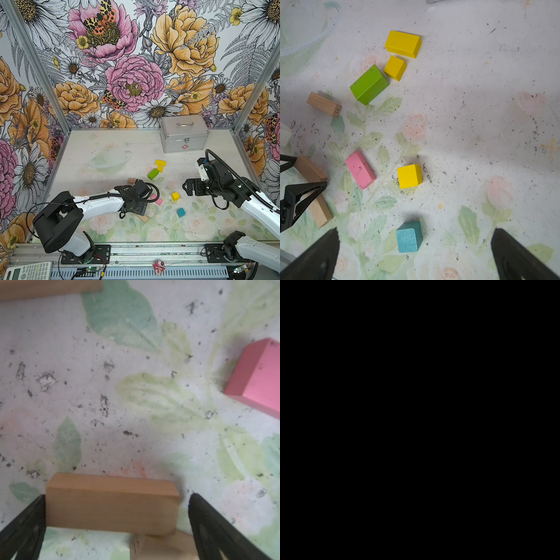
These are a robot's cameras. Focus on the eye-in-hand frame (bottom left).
Q1. what in-plane offset gets the end effector aligned with the tan bar at (x=112, y=505) in the wrist cam view
A1. Left: 0.4 cm and up: 0.5 cm

Q2. What distance is the tan bar at (x=112, y=505) from the camera at?
A2. About 8.9 cm

